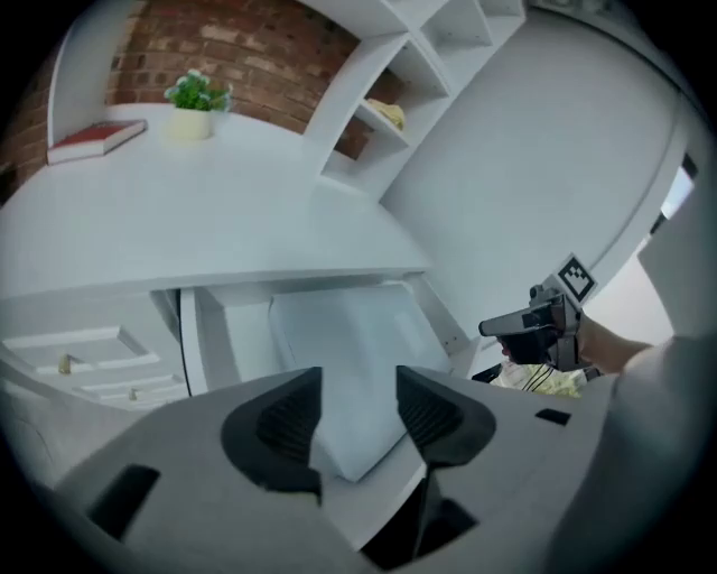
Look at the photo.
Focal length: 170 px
camera proximity the spot at (234,382) vs the spot at (226,191): the spot at (234,382)
the panel near (348,342) camera distance: 236 millimeters
nearer item, the spot at (249,289) vs the spot at (469,303): the spot at (249,289)
closer one (the spot at (254,344), the spot at (299,359)): the spot at (299,359)
camera depth of the spot at (260,355): 210 millimeters
